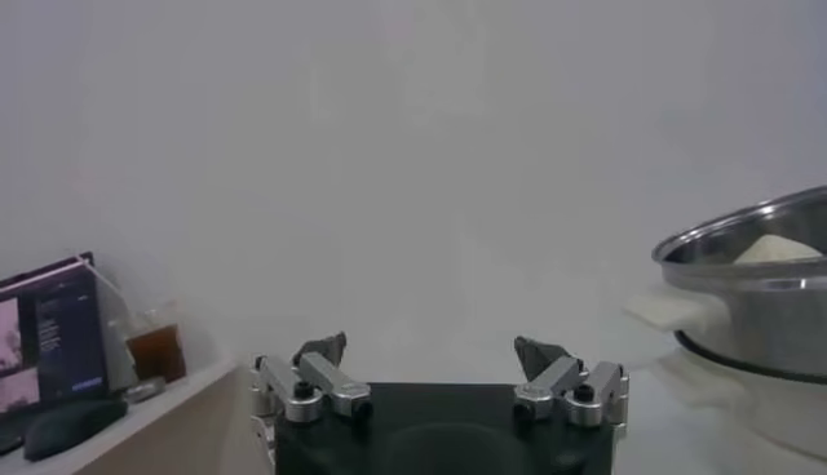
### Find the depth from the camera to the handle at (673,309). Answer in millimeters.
299 millimeters

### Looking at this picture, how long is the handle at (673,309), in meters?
0.072 meters

